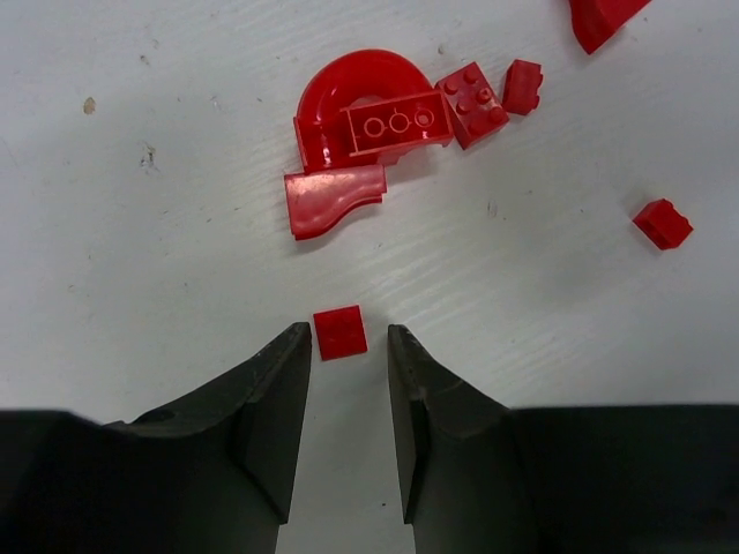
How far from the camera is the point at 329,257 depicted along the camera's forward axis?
156 mm

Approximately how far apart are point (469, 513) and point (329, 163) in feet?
0.369

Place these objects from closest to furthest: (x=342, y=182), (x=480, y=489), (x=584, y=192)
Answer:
(x=480, y=489) → (x=342, y=182) → (x=584, y=192)

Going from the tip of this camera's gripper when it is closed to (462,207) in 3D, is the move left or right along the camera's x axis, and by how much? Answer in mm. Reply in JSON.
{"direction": "right", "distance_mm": 38}

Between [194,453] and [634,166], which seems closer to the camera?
[194,453]

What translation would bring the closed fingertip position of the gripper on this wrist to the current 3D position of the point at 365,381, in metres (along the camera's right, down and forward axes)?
(0.003, 0.017, 0.006)

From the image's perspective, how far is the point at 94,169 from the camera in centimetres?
15.1

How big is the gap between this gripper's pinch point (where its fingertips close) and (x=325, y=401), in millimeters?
26

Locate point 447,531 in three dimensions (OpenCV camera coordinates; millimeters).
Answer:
(11, 36, 65)

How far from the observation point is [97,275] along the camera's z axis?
15.0 centimetres

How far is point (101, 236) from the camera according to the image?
0.494ft

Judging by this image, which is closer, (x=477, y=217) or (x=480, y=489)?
(x=480, y=489)

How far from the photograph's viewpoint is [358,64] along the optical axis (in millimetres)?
149

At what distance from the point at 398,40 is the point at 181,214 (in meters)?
0.098

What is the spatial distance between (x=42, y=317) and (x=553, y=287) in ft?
0.575

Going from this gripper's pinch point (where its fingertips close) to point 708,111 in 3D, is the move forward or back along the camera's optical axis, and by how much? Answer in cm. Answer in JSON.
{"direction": "forward", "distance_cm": 1.9}

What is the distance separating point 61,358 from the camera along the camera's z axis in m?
0.148

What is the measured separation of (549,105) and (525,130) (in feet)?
0.043

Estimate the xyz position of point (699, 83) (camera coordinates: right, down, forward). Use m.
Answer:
(0.123, -0.075, 0.168)

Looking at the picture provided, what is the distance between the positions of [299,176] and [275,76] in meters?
0.043

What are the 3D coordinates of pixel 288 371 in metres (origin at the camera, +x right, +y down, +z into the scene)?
(-0.021, 0.022, 0.111)

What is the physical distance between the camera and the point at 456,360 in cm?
15.8

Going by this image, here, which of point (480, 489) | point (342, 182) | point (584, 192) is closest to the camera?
point (480, 489)

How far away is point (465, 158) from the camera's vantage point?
0.527ft

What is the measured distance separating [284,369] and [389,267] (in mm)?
63

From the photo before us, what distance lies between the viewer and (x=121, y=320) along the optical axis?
15.0 centimetres

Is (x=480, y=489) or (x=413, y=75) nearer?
(x=480, y=489)
